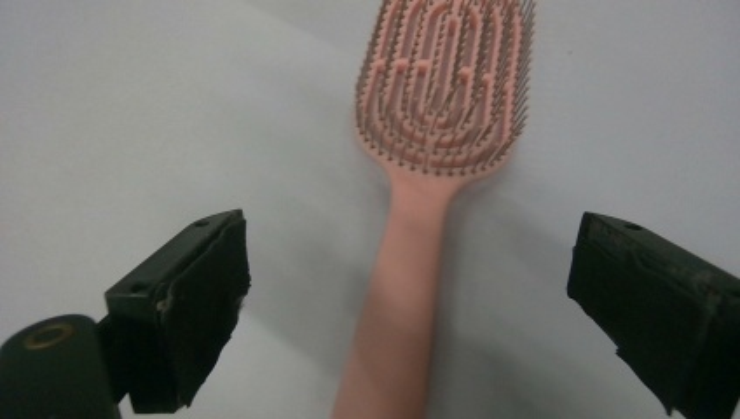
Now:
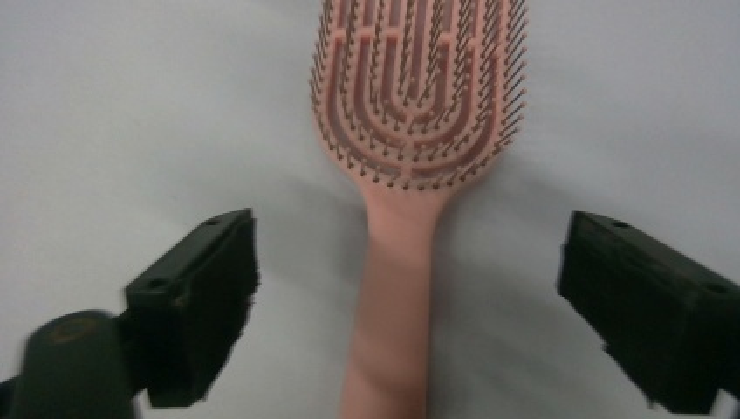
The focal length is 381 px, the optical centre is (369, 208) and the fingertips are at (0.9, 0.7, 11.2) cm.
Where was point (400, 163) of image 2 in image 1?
[422, 154]
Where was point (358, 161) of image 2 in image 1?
[387, 150]
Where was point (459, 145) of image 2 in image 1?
[472, 147]
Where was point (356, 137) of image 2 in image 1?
[387, 133]
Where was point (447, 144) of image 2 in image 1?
[462, 145]
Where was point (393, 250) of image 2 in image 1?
[410, 217]
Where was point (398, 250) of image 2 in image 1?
[414, 217]
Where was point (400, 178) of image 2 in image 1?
[421, 164]
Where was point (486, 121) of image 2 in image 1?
[495, 132]
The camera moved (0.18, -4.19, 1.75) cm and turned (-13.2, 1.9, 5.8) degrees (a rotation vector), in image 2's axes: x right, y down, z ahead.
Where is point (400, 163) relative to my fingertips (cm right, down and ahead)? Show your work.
Match in image 1: (422, 154)
Lens distortion: small
With the camera's turn undone = (422, 154) rotated by (13.2, -1.9, -5.8) degrees = (401, 55)
Parallax in y = 55 − 163 = -108 px
Pixels from centre = 55 − 208 = -153 px
Depth = (focal length × move down − pixels from centre × move ahead) ÷ parallax = (381 × (-4.19) − (-153) × 1.75) ÷ (-108) = (-1596.39 − (-267.75)) ÷ (-108) = -1328.64 ÷ (-108) = 12.3 cm
Right of the camera = (x − centre x) × depth ÷ focal length = (400 − 369) × 12.3 ÷ 381 = 1.0 cm
Down from the camera = (y − centre y) × depth ÷ focal length = (163 − 208) × 12.3 ÷ 381 = -1.5 cm
From the fingertips = (right, down, depth) − fingertips = (1.0, -1.5, 12.3) − (0.9, 0.7, 11.2) = (0.1, -2.2, 1.1) cm
If I closed now, would that point be between the fingertips? no
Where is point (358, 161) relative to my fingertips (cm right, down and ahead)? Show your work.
Match in image 1: (387, 150)
Lens distortion: small
With the camera's turn undone = (387, 150) rotated by (13.2, -1.9, -5.8) degrees = (364, 54)
Parallax in y = 54 − 161 = -107 px
Pixels from centre = 54 − 208 = -154 px
Depth = (focal length × move down − pixels from centre × move ahead) ÷ parallax = (381 × (-4.19) − (-154) × 1.75) ÷ (-107) = (-1596.39 − (-269.5)) ÷ (-107) = -1326.89 ÷ (-107) = 12.4 cm
Right of the camera = (x − centre x) × depth ÷ focal length = (358 − 369) × 12.4 ÷ 381 = -0.4 cm
Down from the camera = (y − centre y) × depth ÷ focal length = (161 − 208) × 12.4 ÷ 381 = -1.5 cm
From the fingertips = (right, down, depth) − fingertips = (-0.4, -1.5, 12.4) − (0.9, 0.7, 11.2) = (-1.3, -2.2, 1.2) cm
If I closed now, would that point be between the fingertips? no
